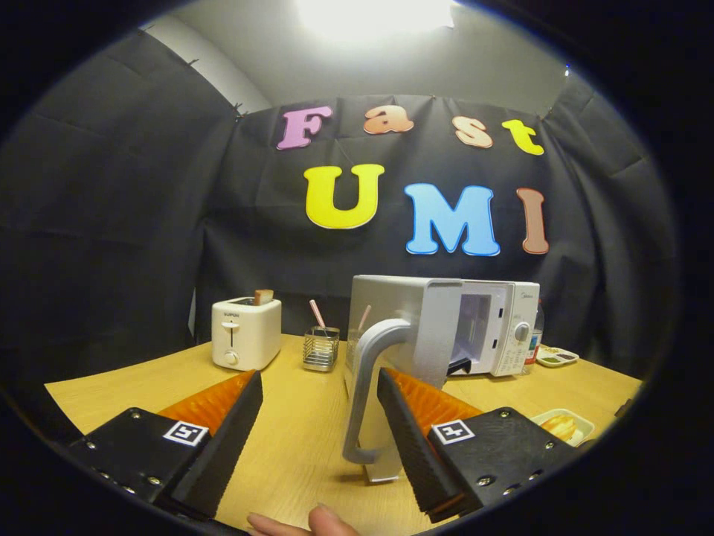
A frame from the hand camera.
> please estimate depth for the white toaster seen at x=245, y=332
The photo places the white toaster seen at x=245, y=332 at a depth of 42.8 cm.
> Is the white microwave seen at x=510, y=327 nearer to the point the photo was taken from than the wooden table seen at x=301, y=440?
Nope
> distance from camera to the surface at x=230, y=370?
Relative to the camera, the surface at x=230, y=370 sits at a depth of 42.8 cm.
